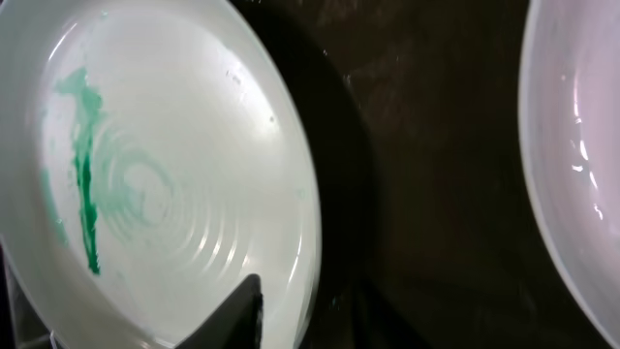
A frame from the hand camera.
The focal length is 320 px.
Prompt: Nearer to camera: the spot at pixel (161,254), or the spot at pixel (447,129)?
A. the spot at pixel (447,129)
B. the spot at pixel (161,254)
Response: A.

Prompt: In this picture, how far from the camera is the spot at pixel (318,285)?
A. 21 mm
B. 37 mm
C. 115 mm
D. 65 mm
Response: C.

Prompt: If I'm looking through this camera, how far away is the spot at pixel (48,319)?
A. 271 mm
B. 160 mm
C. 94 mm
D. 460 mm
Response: B.

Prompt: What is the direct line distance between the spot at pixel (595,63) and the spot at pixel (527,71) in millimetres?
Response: 13 mm

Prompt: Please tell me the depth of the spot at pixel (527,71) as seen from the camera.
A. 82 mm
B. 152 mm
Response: A.

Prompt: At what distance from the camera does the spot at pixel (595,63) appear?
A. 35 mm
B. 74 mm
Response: B.

